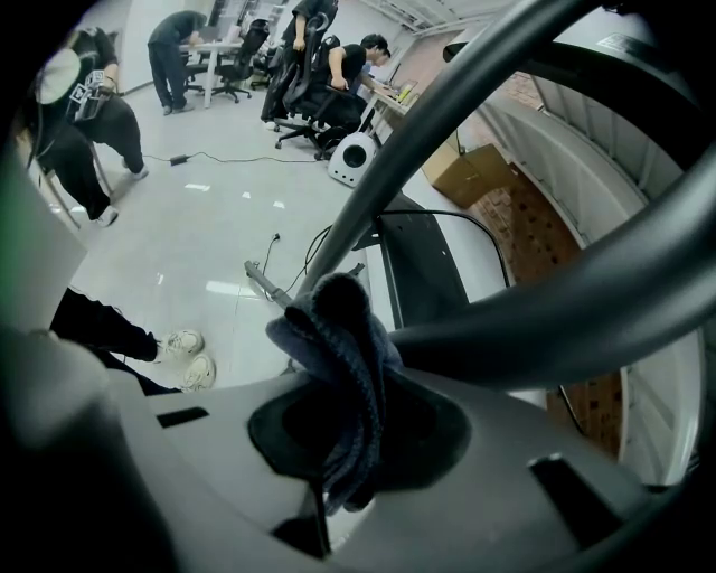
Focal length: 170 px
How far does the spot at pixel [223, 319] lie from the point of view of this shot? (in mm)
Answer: 555 mm
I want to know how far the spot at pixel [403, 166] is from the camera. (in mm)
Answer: 168 mm
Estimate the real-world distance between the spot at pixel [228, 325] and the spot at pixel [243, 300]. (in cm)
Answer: 12 cm
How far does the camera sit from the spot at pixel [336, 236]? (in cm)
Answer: 28 cm
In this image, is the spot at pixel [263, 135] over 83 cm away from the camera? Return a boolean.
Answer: true
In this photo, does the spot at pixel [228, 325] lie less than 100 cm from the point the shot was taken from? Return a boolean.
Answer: true
